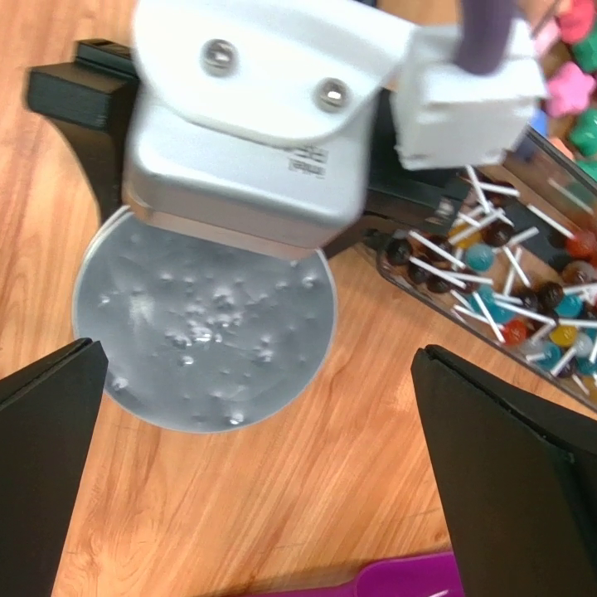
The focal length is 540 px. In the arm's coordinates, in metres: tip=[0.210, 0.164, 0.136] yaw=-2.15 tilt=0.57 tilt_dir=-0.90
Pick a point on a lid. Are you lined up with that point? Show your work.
Lid: at (202, 337)
Spot straight below the gripper: (242, 326)
Error right in the image ~ -0.013 m
Error up in the image ~ -0.002 m
Image right, in the arm's axes = (cos(yaw), sin(yaw)) = (cos(-2.15), sin(-2.15)) = (-0.547, -0.837)
Image up, in the arm's axes = (-sin(yaw), cos(yaw)) = (0.837, -0.547)
Move = error right * image right + error up * image up = -0.013 * (-0.547, -0.837) + (-0.002) * (0.837, -0.547) = (0.005, 0.012) m
Target = tip + move = (0.210, 0.164) + (0.005, 0.012) = (0.215, 0.176) m
Distance to move = sqrt(0.005**2 + 0.012**2) = 0.013 m
Lined up (within 0.02 m)? 0.013 < 0.02, so yes
